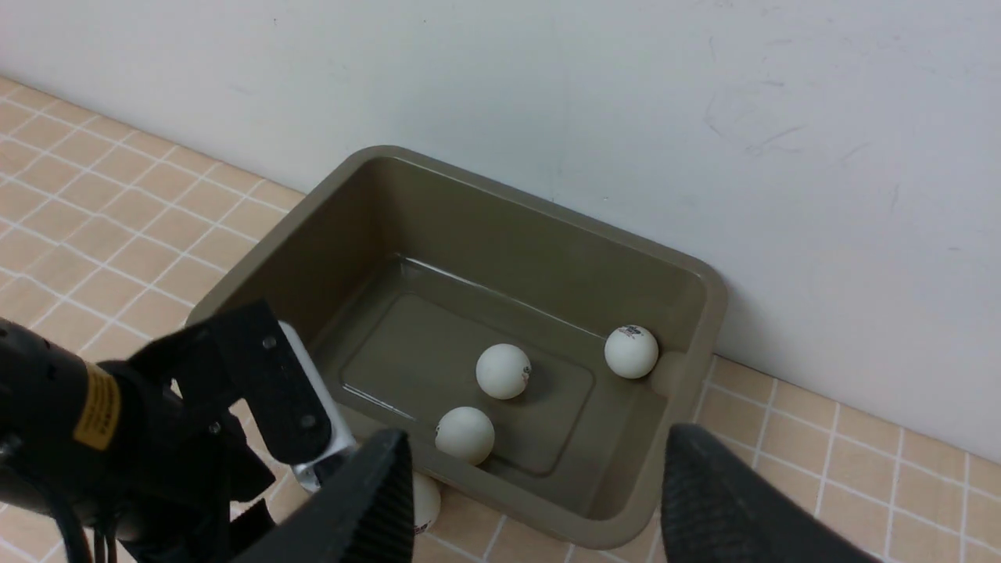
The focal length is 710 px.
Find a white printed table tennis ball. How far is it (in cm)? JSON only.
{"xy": [502, 364], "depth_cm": 50.2}
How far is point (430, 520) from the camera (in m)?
0.460
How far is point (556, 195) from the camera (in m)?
0.530
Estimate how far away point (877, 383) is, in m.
0.524
